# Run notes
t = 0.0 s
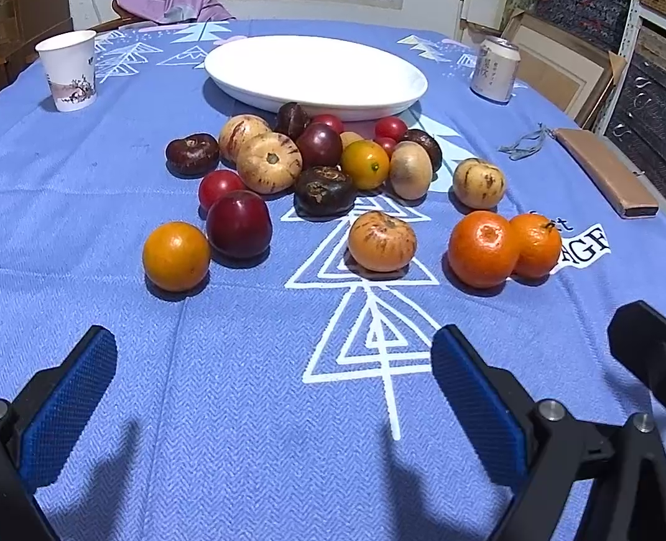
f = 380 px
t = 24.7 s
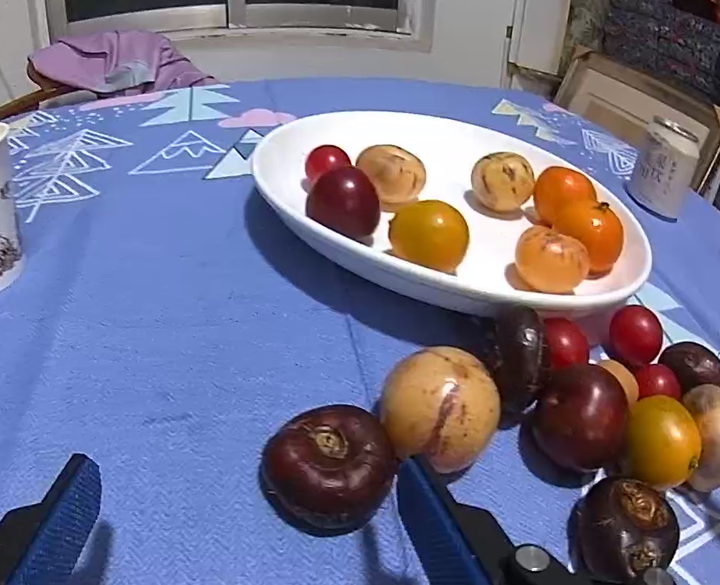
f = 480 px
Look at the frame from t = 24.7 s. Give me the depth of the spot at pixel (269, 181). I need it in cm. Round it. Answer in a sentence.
Relative to the camera, the spot at pixel (269, 181) sits at a depth of 26 centimeters.
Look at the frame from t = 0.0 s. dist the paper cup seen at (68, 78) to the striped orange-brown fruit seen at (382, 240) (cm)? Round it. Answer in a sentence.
As the crow flies, the paper cup seen at (68, 78) to the striped orange-brown fruit seen at (382, 240) is 37 centimeters.
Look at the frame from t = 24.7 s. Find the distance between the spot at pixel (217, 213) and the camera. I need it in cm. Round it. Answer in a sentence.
The distance between the lens and the spot at pixel (217, 213) is 28 centimeters.
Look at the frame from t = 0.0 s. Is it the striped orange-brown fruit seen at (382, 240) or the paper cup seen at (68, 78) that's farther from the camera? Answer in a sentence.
Between the striped orange-brown fruit seen at (382, 240) and the paper cup seen at (68, 78), the one lying at greater depth is the paper cup.
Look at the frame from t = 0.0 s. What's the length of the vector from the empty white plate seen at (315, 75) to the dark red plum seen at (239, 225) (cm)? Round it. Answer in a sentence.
Measured point to point, the empty white plate seen at (315, 75) and the dark red plum seen at (239, 225) are 31 centimeters apart.
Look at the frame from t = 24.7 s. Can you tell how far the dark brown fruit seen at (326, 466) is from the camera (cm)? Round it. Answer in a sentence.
The dark brown fruit seen at (326, 466) is at a depth of 14 centimeters.
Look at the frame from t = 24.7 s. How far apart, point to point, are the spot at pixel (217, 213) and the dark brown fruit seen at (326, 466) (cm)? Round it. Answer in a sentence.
A straight line from the spot at pixel (217, 213) to the dark brown fruit seen at (326, 466) would be 20 centimeters long.
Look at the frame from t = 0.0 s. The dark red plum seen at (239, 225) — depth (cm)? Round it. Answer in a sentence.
The dark red plum seen at (239, 225) sits 20 centimeters from the camera.
